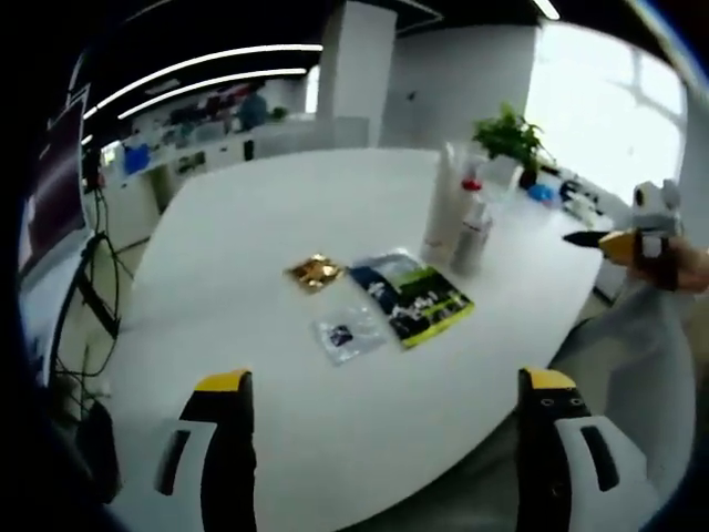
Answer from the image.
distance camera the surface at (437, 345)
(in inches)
9.7in
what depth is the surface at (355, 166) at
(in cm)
78.7cm
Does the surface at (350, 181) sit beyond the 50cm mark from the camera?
Yes
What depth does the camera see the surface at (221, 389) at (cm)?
7.8cm
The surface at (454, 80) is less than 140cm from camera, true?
No
